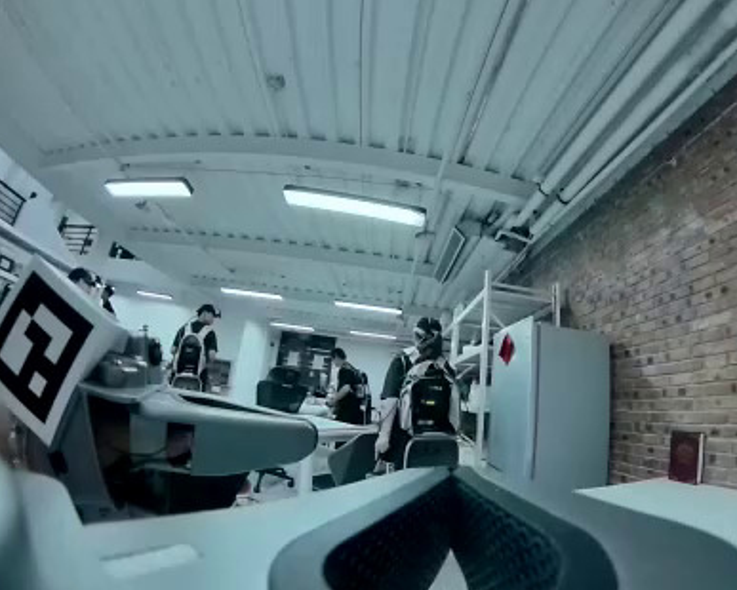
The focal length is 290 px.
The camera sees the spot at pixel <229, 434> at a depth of 0.136 meters.
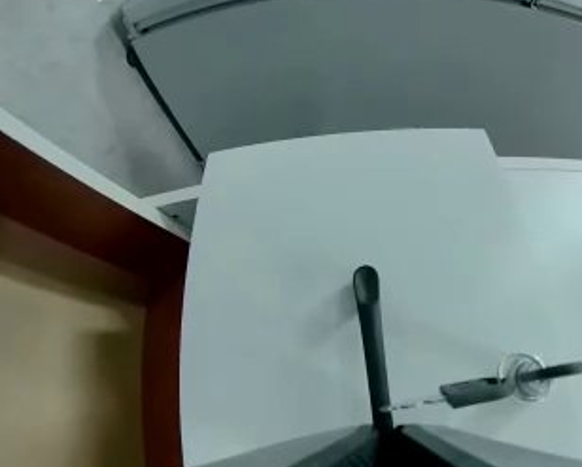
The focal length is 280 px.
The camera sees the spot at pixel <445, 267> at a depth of 0.111 meters.
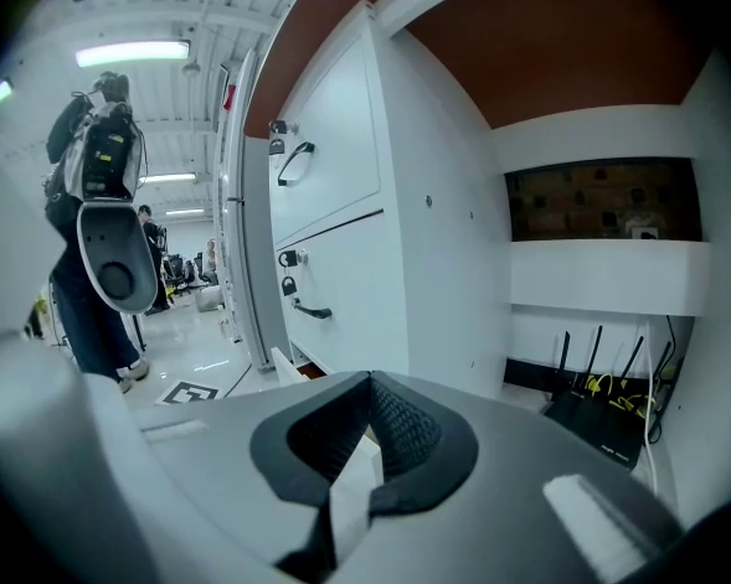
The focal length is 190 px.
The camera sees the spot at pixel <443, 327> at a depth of 0.150 meters.
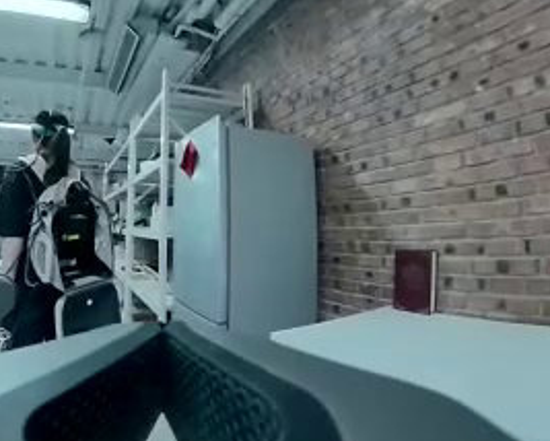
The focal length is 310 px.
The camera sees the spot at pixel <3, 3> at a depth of 1.116 meters.
